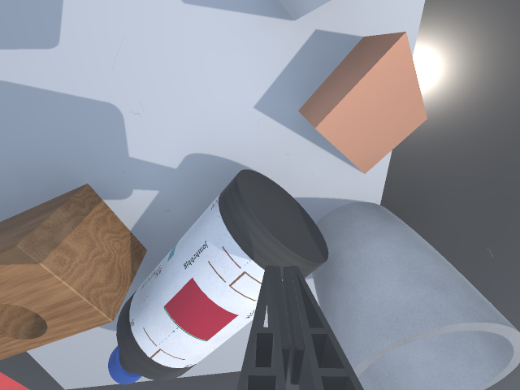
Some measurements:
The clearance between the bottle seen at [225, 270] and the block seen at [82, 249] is 0.6 cm.
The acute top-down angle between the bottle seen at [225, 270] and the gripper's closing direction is 52°.
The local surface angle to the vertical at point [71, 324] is 90°.
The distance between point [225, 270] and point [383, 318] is 6.8 cm.
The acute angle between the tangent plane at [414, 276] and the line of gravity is 1°.
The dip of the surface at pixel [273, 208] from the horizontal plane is 90°.
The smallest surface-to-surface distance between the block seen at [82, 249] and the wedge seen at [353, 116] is 13.1 cm.
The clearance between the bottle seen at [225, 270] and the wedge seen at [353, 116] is 4.0 cm.
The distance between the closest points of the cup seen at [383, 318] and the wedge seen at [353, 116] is 2.1 cm.
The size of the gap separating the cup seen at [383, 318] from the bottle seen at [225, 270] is 0.8 cm.
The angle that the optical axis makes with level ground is 60°.
